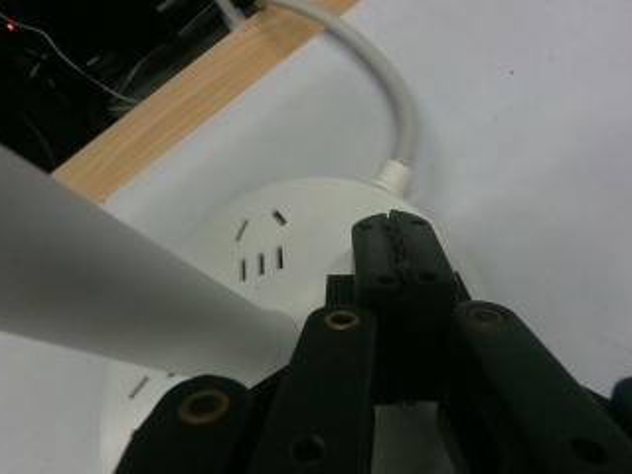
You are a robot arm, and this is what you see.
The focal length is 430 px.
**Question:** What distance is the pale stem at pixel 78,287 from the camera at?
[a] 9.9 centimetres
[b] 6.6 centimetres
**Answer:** [b] 6.6 centimetres

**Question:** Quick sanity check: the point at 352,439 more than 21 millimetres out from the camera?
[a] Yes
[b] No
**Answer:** [a] Yes

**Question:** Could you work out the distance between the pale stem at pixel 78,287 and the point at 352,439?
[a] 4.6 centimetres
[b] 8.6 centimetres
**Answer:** [a] 4.6 centimetres

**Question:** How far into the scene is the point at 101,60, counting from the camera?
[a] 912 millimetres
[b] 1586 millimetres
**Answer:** [b] 1586 millimetres

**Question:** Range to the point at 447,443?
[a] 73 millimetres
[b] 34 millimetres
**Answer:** [a] 73 millimetres

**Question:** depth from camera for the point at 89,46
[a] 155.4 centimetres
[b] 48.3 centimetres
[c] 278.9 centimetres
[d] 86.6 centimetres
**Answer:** [a] 155.4 centimetres

